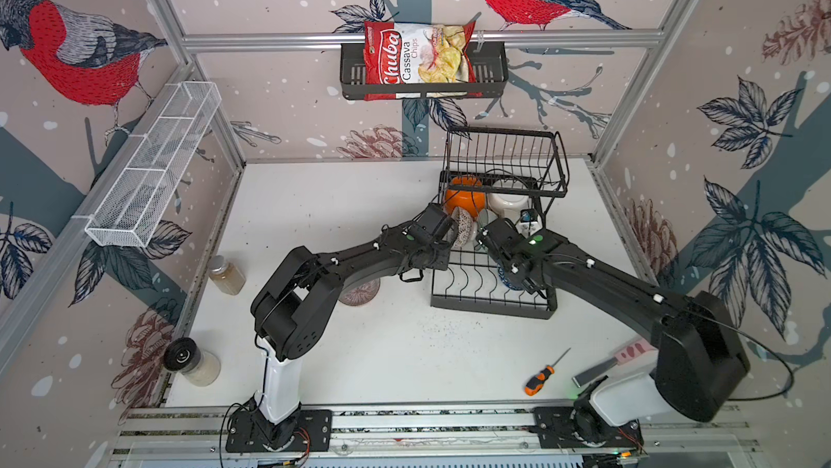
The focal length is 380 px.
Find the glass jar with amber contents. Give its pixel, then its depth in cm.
(225, 275), 88.2 cm
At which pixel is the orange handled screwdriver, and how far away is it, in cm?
(536, 384), 79.0 cm
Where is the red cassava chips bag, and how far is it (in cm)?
(393, 52), 88.2 cm
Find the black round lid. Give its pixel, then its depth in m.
(181, 347), 0.742 m
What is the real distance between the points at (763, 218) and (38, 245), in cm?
125.1
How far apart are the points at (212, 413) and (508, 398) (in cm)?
61.6
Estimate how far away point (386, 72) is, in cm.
88.4
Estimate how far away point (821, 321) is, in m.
0.61
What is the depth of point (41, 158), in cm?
60.3
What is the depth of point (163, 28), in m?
0.90
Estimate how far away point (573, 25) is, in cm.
94.6
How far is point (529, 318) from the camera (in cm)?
89.3
